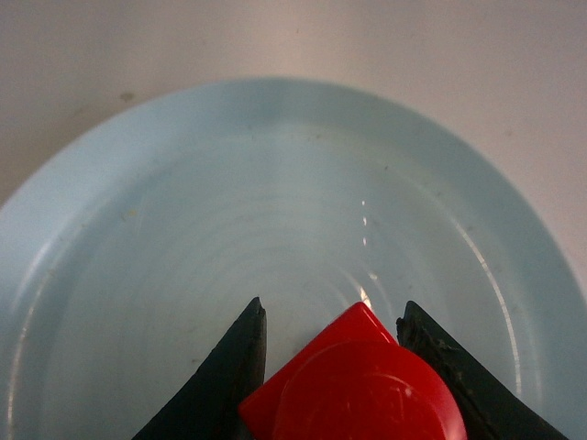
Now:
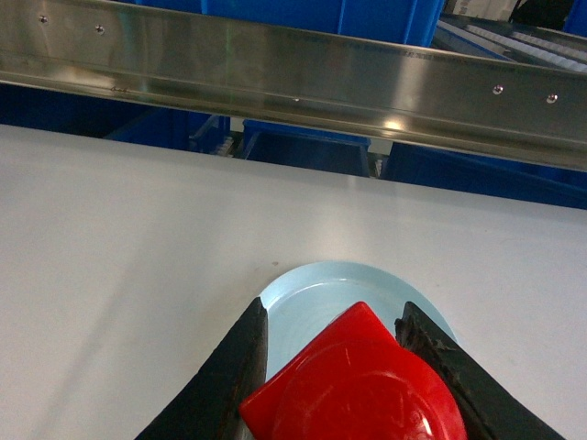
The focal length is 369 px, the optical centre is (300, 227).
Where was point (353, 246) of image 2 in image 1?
[315, 52]
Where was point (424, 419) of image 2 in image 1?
on the gripper
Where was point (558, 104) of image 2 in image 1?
out of view
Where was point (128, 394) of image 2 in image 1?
out of view
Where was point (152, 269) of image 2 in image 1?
out of view
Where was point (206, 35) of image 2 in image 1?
out of view
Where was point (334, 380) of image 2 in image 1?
on the gripper
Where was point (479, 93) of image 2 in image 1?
out of view
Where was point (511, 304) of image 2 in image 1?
out of view
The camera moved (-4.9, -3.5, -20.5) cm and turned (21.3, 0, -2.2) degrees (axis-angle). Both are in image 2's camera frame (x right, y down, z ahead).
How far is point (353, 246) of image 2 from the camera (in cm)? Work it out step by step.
Same point in image 1: (315, 52)
Lens distortion: small
Corrected for the turn = (315, 52) rotated by (-21.3, 0, 2.2) degrees = (317, 201)
Parallax in y = 201 − 246 = -45 px
Pixels from centre = 201 − 227 = -26 px
Depth = (focal length × move down − pixels from centre × move ahead) / parallax = (369 × (-3.5) − (-26) × (-20.5)) / (-45) = (-1291.5 − 533) / (-45) = -1824.5 / (-45) = 40.5 cm
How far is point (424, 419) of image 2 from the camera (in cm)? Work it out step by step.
Same point in image 1: it moves with the camera, so can't triangulate
Estimated depth ≈ 5.7 cm
